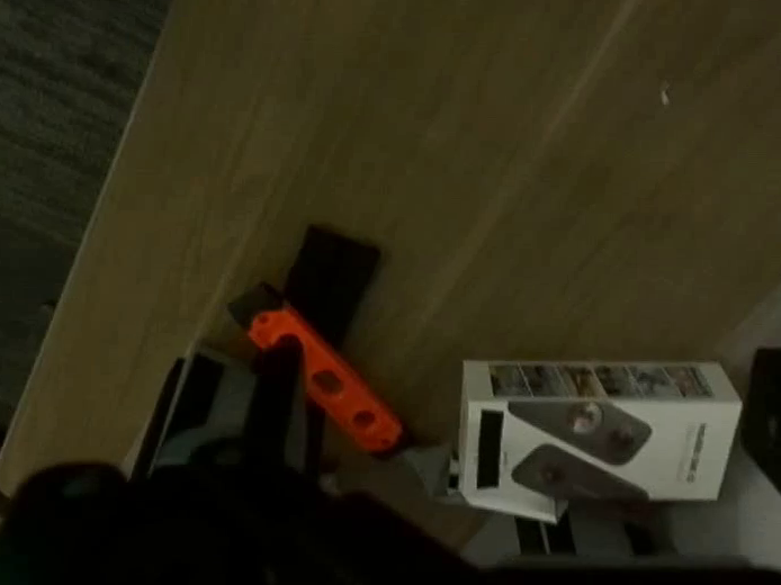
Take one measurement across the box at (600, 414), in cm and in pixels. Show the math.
Physical span ≈ 12.6 cm
Edge pixels: (600, 363), (600, 498)
Span in the image = 498 − 363 = 135 px
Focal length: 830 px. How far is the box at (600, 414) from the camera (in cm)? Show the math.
Distance = focal length × physical span / span in the image = 830 × 12.6 / 135 = 77.5 cm
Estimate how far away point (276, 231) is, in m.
0.70
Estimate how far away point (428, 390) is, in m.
0.78
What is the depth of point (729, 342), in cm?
74.8
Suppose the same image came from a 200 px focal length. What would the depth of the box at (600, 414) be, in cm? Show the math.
Distance = focal length × physical span / span in the image = 200 × 12.6 / 135 = 18.7 cm
